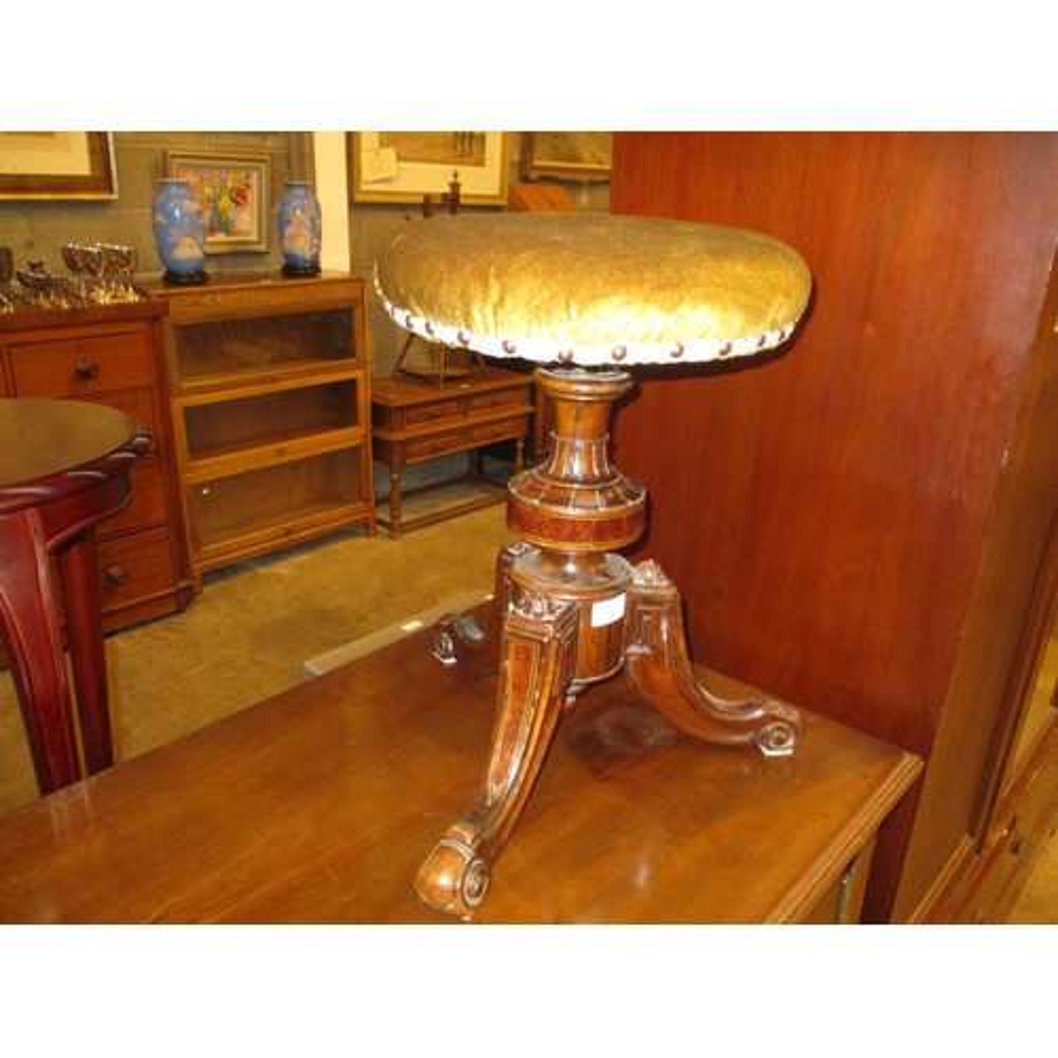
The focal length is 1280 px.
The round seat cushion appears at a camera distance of 3.0 feet.
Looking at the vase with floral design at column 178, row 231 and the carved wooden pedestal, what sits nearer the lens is the carved wooden pedestal.
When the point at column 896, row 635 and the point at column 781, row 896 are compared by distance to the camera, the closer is the point at column 781, row 896.
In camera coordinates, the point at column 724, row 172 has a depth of 4.1 feet.
